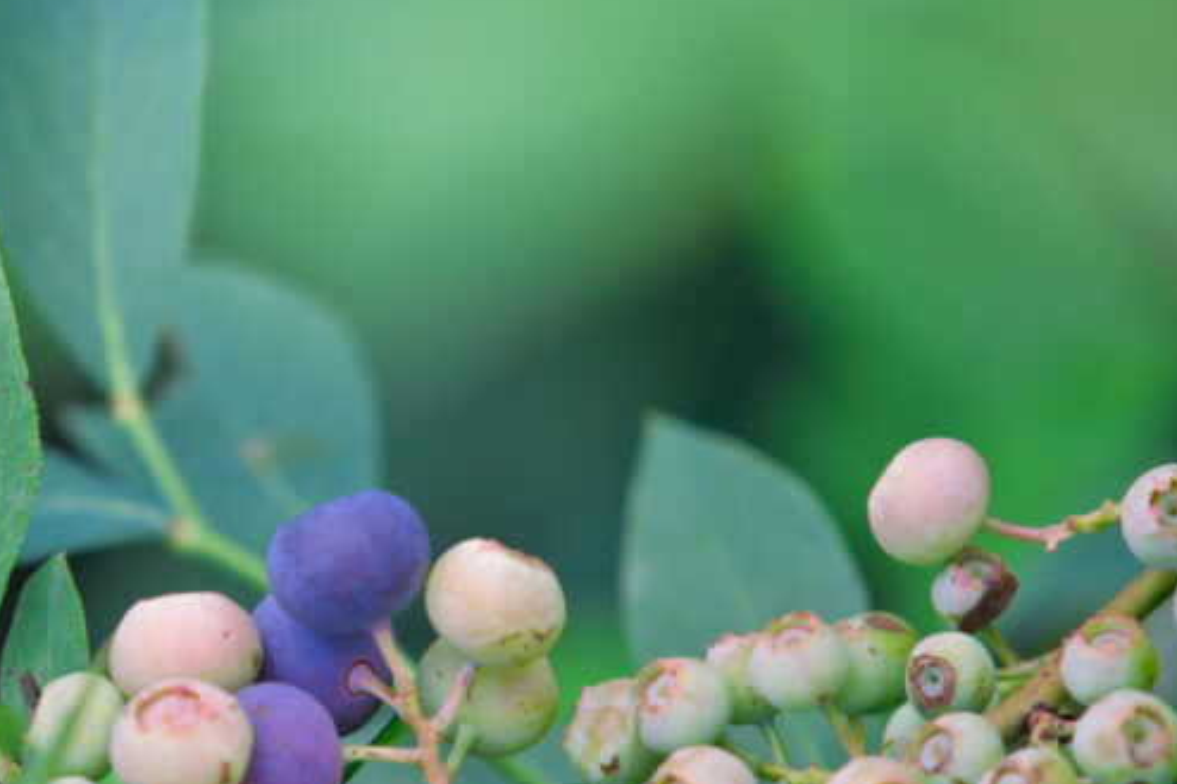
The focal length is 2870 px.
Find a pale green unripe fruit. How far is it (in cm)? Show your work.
Position in the image: (184, 644)
Endpoints: (103, 651), (260, 639)
Size in pixels = √((260 - 103)² + (651 - 639)²) = 157 px
Actual size ≈ 1.3 cm
Depth = focal length · actual size / size in pixels = 2870 · 1.3 / 157 = 23.8 cm
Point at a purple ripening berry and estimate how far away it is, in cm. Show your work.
Position in the image: (349, 561)
Endpoints: (272, 582), (427, 537)
Size in pixels = √((427 - 272)² + (582 - 537)²) = 161 px
Actual size ≈ 1.3 cm
Depth = focal length · actual size / size in pixels = 2870 · 1.3 / 161 = 23.2 cm
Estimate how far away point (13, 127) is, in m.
0.290
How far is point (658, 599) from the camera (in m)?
0.291
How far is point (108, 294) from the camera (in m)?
0.303
